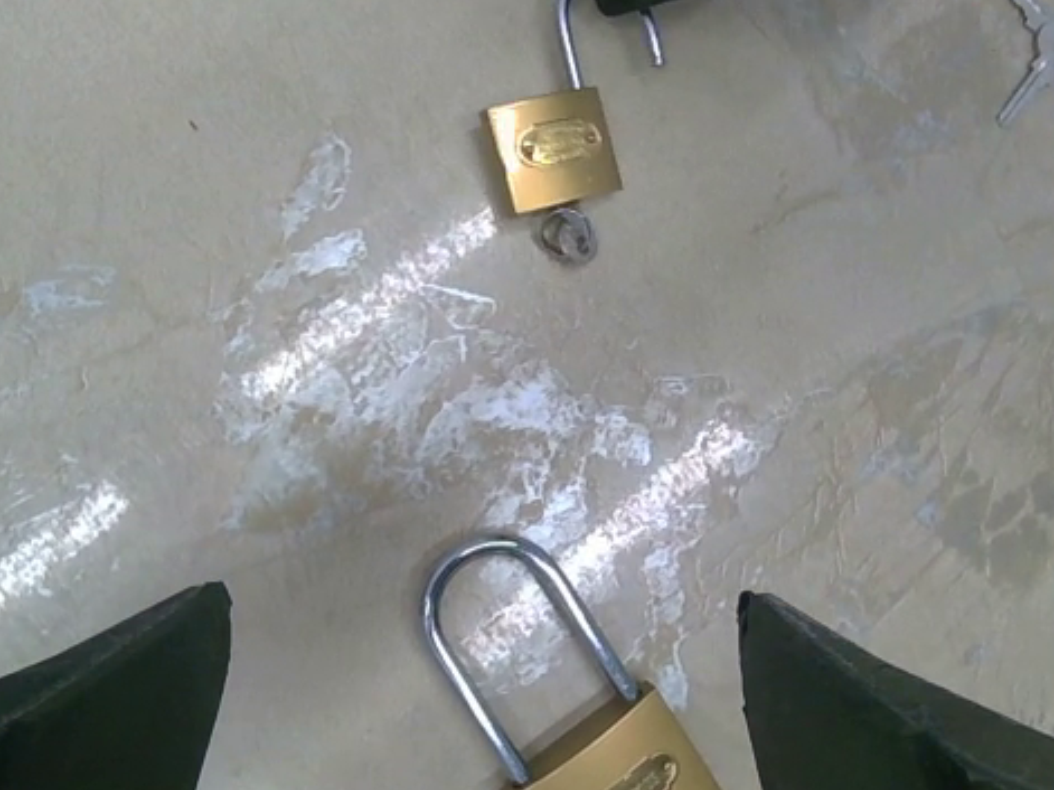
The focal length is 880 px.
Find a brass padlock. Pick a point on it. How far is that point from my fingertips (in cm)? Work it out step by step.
Where the fingertips would meet: pixel (480, 610), depth ≈ 14.8 cm
Brass padlock: pixel (620, 788), depth ≈ 25.9 cm
Forward = object depth − fingertip depth = 25.9 − 14.8 = 11.1 cm
Right of the fingertips ≈ 3.5 cm
Down from the fingertips ≈ 7.2 cm
Total distance = √(forward² + right² + down²) = √(11.1² + 3.5² + 7.2²) = 13.7 cm
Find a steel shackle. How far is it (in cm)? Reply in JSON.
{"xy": [482, 547], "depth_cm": 25.9}
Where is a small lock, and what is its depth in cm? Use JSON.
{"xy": [551, 139], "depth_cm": 25.3}
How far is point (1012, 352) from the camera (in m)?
0.304
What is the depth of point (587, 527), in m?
0.271
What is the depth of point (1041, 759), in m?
0.078
